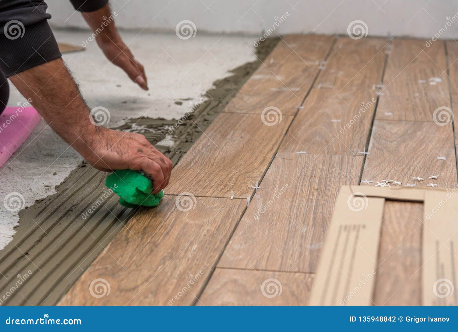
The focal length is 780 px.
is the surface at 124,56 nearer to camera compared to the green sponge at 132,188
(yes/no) no
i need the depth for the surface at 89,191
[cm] 126.4
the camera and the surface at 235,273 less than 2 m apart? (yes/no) yes
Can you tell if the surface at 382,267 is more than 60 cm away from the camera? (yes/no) yes
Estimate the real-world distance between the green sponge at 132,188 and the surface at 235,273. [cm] 21.6
